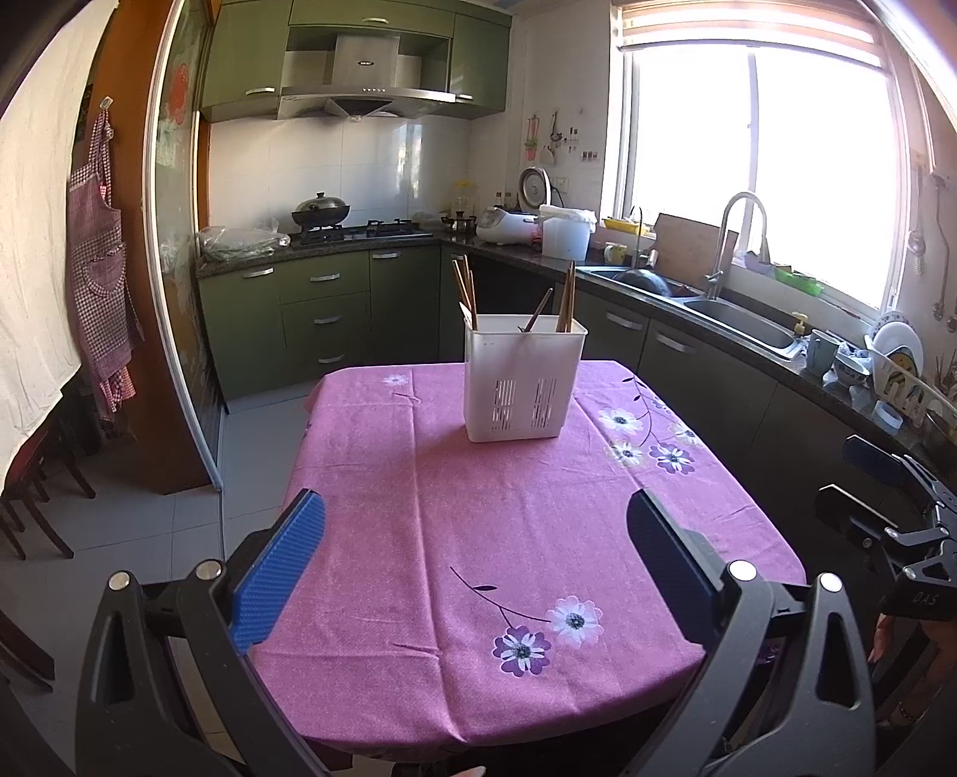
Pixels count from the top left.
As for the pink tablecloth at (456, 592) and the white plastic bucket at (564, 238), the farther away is the white plastic bucket.
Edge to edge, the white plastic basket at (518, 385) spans 14 centimeters.
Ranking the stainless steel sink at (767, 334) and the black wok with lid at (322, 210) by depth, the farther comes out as the black wok with lid.
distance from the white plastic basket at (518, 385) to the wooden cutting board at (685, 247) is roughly 125 centimeters
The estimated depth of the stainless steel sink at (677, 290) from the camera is 114 centimeters.
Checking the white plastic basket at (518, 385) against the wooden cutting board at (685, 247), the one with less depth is the white plastic basket.
